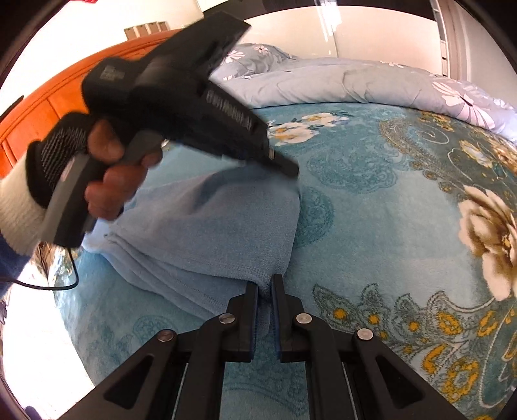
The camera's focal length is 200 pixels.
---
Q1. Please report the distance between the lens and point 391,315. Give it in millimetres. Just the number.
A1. 108

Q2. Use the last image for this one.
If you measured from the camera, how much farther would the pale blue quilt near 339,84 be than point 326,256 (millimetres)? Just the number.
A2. 214

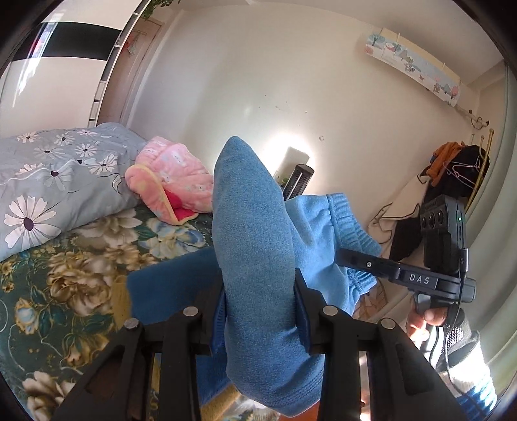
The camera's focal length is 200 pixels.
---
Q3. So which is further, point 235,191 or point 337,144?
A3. point 337,144

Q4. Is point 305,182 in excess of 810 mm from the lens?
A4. yes

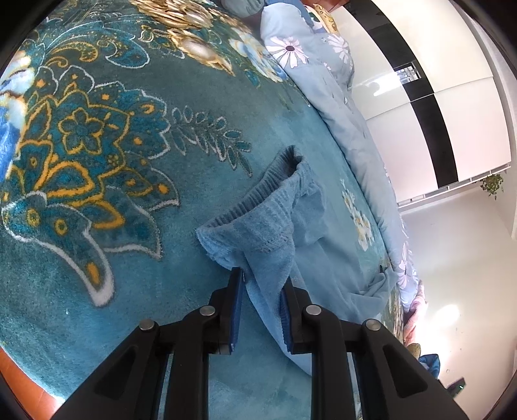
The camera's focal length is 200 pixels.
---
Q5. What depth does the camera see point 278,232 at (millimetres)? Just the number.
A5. 132

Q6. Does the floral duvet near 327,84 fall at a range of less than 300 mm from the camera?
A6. no

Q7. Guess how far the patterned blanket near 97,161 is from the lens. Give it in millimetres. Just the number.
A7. 90

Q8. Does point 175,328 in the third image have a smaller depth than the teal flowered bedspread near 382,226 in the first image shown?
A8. yes

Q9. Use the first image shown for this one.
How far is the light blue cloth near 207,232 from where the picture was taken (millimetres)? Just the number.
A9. 148

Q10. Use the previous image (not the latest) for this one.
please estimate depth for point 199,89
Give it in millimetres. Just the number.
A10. 1907

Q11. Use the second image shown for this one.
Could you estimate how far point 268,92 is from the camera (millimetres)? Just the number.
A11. 1646

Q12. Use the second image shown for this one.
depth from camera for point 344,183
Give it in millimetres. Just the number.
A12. 1634

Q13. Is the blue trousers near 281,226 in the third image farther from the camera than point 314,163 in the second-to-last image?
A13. no

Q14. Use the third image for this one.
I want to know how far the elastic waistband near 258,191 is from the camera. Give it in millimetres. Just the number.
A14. 194

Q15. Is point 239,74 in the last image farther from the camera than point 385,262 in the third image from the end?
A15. yes

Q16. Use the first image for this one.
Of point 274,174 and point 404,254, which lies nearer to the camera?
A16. point 404,254

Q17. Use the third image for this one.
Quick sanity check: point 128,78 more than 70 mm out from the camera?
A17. yes

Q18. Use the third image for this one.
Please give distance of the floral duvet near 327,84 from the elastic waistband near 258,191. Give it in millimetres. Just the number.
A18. 527

